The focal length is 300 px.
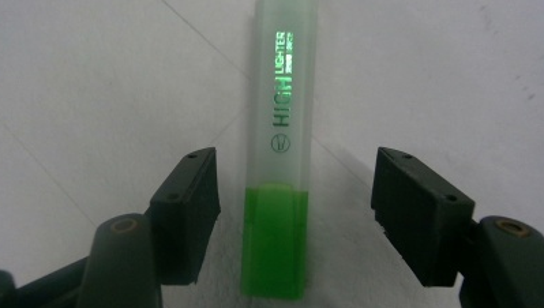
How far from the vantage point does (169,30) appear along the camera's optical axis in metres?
0.131

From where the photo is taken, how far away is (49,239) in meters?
0.128

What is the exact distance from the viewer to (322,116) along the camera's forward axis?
124mm

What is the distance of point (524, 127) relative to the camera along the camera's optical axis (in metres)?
0.119

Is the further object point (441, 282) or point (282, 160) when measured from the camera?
point (282, 160)

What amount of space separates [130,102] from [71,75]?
0.103 ft

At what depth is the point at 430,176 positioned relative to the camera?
7.6 centimetres

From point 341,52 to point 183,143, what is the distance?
0.078 metres

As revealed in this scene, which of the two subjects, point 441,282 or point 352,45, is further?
point 352,45

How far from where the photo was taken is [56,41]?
13.4 centimetres

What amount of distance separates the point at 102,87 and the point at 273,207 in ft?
0.307

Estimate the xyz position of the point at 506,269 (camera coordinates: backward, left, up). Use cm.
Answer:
(-5.3, -4.2, -2.1)

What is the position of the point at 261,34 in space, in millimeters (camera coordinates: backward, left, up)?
(-114, 4, 46)

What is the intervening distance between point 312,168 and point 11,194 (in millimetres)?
135

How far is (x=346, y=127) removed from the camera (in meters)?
0.123

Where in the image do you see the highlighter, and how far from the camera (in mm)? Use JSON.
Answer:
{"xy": [281, 158], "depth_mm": 109}

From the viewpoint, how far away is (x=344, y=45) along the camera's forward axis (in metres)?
0.125
